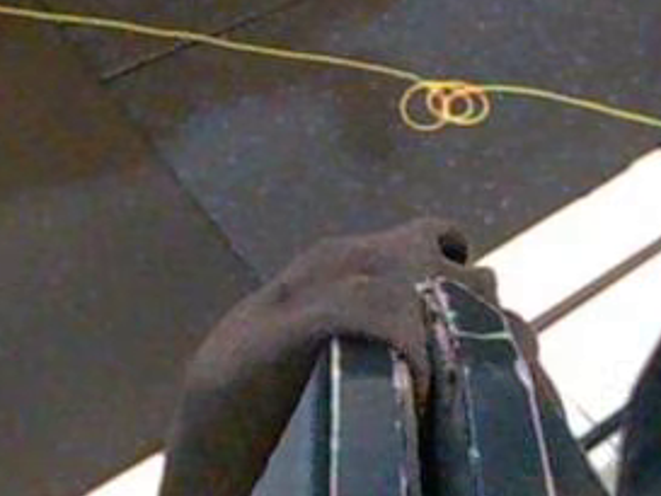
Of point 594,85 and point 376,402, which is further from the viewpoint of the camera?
point 594,85

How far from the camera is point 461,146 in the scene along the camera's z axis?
3.726 feet

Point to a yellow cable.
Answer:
(260,54)

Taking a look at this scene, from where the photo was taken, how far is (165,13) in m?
1.247

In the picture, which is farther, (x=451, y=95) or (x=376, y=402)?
(x=451, y=95)

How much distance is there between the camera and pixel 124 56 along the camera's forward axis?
1199mm

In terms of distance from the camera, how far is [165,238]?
1.050m

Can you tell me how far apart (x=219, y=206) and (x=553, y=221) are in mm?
366

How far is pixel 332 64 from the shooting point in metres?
1.203

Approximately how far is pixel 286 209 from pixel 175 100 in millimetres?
208

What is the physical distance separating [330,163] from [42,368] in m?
0.385

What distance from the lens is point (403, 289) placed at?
0.098 meters

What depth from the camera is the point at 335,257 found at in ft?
0.393

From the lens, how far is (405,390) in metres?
0.082

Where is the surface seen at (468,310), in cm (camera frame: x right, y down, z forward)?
(1.3, 0.6, 9.2)

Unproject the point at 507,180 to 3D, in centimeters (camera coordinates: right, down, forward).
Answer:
(19.9, -7.7, 111.0)

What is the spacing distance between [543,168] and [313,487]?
42.57 inches
